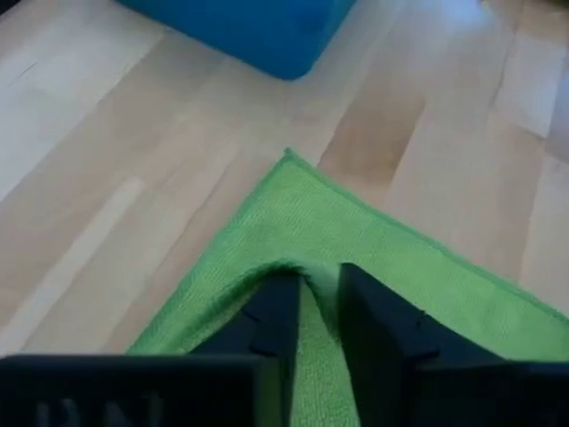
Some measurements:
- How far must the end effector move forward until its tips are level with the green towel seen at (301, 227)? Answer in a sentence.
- Looking down the gripper's axis, the fingertips are behind the green towel by 4.4 in.
